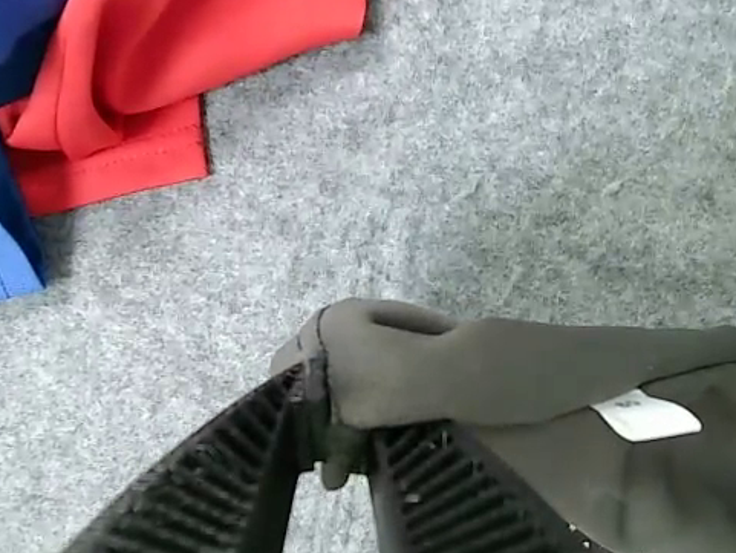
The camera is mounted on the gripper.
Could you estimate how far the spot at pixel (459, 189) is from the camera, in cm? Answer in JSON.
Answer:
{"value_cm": 22.6}
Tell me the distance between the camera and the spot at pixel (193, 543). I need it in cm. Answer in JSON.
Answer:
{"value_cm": 8.6}
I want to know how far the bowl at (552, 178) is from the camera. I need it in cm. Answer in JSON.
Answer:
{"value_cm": null}
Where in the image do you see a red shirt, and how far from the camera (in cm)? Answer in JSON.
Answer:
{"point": [199, 17], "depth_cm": 20.5}
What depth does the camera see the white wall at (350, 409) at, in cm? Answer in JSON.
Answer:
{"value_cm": null}
